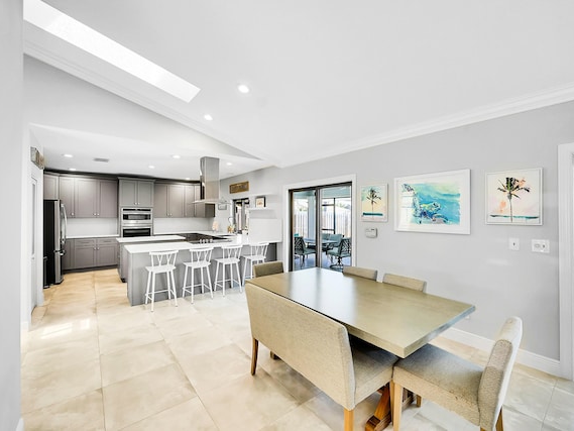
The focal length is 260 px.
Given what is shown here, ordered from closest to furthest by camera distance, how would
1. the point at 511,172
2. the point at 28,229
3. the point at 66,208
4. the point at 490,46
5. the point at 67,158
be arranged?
the point at 490,46 → the point at 511,172 → the point at 28,229 → the point at 67,158 → the point at 66,208

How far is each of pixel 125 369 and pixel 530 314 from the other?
377 centimetres

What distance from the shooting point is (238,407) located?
1940 mm

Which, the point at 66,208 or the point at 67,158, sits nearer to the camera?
the point at 67,158

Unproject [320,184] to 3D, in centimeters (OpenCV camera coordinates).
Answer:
(59, -55, 460)

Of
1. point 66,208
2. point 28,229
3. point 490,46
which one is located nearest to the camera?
point 490,46

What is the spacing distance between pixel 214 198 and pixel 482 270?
4439 millimetres

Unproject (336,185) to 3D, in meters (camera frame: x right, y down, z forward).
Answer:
(0.85, -0.51, 4.43)

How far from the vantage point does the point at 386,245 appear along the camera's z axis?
3523mm

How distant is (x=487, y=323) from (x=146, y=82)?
486cm

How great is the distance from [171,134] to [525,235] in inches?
186

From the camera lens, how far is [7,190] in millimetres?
1487

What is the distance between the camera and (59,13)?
8.97 feet

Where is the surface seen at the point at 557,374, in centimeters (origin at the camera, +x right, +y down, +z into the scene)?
(237, 139, 224)

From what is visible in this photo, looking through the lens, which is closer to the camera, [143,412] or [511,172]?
[143,412]

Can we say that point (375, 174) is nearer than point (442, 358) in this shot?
No

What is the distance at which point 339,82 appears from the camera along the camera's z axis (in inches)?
108

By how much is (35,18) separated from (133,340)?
11.6 feet

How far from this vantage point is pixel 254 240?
5.36 m

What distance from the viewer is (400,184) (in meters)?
3.33

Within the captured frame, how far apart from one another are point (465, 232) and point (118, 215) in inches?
299

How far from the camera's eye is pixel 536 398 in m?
1.98

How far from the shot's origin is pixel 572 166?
7.09ft
